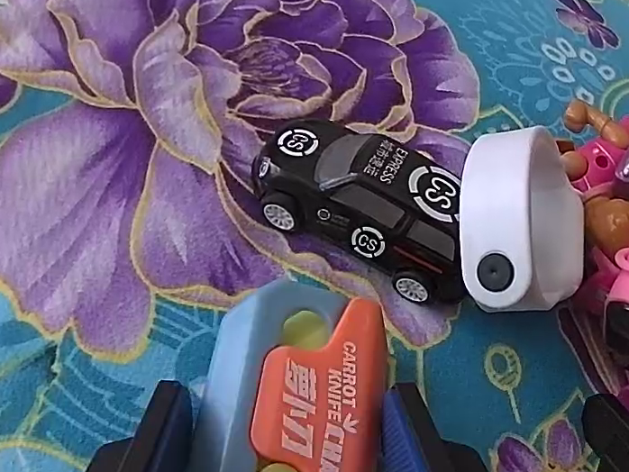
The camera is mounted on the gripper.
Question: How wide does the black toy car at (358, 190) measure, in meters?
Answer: 0.033m, roughly.

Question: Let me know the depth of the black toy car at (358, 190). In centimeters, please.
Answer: Roughly 14.6cm from the viewpoint.

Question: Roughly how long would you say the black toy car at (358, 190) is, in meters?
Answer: That's around 0.062m.

